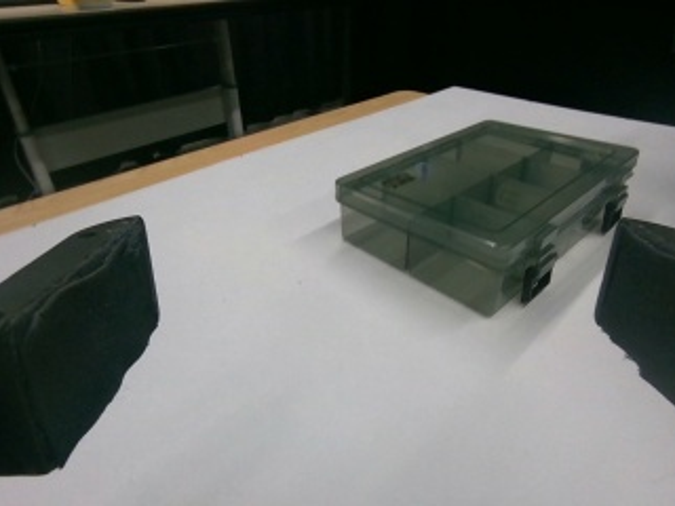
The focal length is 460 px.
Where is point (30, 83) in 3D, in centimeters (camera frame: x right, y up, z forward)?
(-107.3, 59.4, 160.4)

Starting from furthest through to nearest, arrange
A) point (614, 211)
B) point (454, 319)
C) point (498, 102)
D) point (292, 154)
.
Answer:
point (498, 102) → point (292, 154) → point (614, 211) → point (454, 319)

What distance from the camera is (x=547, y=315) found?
0.874 ft

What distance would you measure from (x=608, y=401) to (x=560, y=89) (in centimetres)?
88.3

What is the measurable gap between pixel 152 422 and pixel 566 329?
0.727ft

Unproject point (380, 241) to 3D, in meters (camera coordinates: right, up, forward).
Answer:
(0.029, 0.008, 0.309)

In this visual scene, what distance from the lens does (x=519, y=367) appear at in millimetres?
233

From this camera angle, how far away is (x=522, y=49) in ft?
3.251

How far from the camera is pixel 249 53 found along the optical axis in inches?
90.56

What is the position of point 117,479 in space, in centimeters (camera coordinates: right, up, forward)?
(-9.0, -9.3, 18.7)

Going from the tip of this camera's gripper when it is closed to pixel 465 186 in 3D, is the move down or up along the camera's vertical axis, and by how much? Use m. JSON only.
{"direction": "up", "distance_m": 0.044}

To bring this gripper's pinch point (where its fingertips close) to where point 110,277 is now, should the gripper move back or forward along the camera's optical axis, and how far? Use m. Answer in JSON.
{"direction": "back", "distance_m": 0.032}

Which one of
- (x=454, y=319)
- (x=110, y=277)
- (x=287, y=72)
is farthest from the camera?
(x=287, y=72)

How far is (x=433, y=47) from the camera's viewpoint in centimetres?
125.1

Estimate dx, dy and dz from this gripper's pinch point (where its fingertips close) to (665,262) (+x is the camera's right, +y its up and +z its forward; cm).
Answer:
(4.8, -0.6, -3.3)

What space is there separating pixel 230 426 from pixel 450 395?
0.341 feet

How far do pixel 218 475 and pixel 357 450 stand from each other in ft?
0.192

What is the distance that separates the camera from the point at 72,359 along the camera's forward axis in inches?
2.64

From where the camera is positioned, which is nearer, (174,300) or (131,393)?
(131,393)

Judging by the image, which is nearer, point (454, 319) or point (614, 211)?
point (454, 319)

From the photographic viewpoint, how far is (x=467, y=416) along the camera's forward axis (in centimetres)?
21.0

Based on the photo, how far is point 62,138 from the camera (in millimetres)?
1521

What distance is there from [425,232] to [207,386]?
0.147 metres

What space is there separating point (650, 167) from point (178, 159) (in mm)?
506

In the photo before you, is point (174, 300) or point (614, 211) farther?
point (614, 211)

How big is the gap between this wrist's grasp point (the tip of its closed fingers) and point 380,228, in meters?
0.197

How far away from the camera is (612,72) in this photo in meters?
0.824
